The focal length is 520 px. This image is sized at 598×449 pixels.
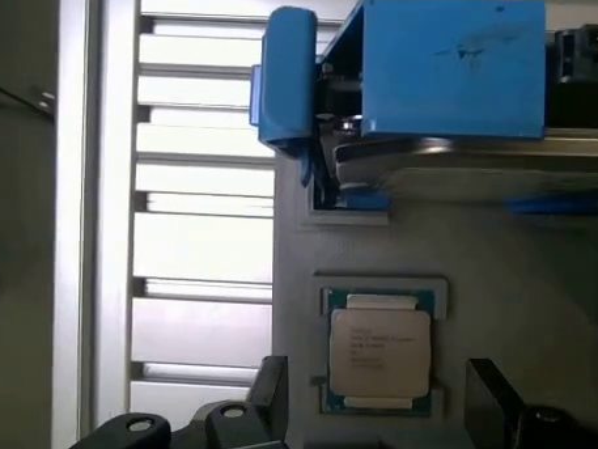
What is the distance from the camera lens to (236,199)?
23.8 cm

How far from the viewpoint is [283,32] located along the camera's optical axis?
0.221 ft

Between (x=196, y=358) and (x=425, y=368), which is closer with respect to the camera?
(x=425, y=368)

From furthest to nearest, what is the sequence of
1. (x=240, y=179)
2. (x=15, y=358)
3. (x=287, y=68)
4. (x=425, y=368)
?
(x=15, y=358)
(x=240, y=179)
(x=425, y=368)
(x=287, y=68)

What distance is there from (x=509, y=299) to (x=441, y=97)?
0.175m

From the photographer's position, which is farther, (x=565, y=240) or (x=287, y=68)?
(x=565, y=240)

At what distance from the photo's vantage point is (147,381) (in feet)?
0.806

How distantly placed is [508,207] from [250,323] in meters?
0.127

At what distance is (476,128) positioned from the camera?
7.0 centimetres

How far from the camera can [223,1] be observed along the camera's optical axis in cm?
23.5

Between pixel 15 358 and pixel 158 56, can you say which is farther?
pixel 15 358

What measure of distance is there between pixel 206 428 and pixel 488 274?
0.515ft

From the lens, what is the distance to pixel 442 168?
103 millimetres

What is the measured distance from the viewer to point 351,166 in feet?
0.346

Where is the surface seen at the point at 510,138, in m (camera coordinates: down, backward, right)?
(-0.012, -0.070, 0.030)

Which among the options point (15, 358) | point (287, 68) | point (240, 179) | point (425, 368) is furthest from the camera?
point (15, 358)

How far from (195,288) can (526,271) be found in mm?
150

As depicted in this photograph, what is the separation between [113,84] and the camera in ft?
0.791

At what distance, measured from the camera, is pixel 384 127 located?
0.233ft

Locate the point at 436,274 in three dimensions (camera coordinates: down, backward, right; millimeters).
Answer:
(22, -224, 61)

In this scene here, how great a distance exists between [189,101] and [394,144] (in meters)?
0.172

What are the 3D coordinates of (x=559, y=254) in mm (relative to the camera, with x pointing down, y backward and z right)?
(13, -219, 115)

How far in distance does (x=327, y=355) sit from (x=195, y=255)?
7.5 cm
